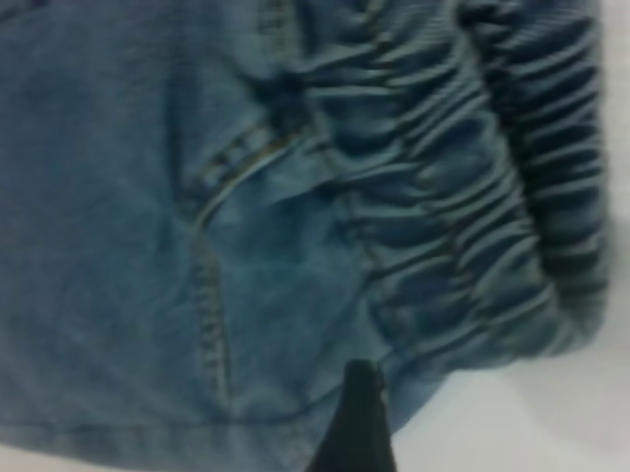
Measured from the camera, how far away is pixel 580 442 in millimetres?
172

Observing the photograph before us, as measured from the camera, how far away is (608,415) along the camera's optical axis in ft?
0.542

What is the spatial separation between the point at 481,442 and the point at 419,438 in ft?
0.072

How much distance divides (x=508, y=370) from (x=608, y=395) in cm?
2.7

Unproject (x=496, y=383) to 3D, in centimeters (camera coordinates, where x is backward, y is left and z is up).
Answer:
(-18.2, -5.6, -4.3)

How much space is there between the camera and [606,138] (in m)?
0.148

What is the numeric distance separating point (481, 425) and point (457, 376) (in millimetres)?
17

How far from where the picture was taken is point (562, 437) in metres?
0.174

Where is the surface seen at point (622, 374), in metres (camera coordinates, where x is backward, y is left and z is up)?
(-0.161, -0.083, -0.035)

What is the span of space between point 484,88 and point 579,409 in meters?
0.094

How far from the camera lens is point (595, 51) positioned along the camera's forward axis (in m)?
0.143

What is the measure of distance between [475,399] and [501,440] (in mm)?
14

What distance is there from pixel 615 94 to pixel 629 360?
0.069 metres

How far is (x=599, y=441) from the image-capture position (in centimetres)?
16.8

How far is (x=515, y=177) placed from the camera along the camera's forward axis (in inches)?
6.10

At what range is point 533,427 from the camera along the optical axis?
17.8 centimetres

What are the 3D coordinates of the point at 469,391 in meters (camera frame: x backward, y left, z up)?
(-0.188, -0.050, -0.047)

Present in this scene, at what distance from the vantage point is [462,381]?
0.188 m
